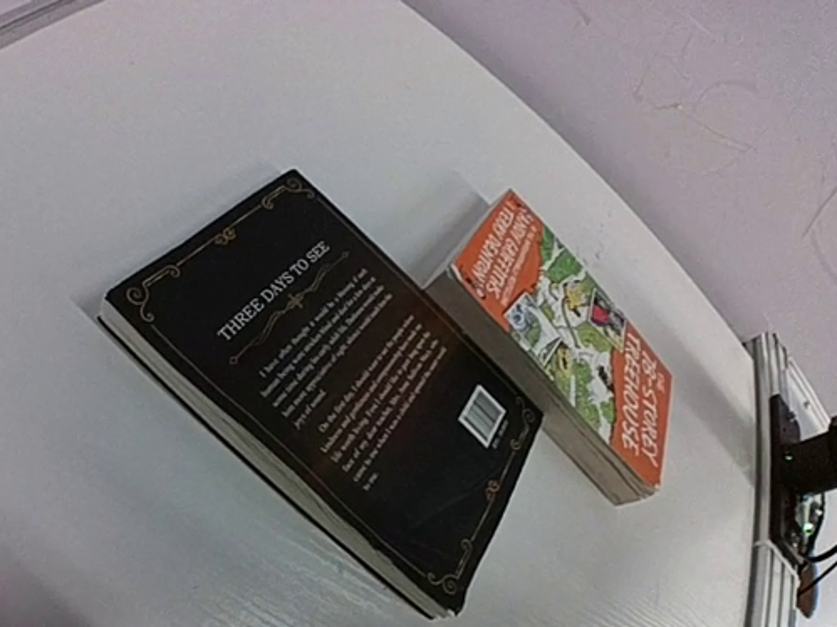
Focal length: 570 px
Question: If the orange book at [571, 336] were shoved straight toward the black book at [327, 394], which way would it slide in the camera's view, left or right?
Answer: left

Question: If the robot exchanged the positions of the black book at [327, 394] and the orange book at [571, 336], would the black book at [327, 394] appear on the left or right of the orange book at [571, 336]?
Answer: right

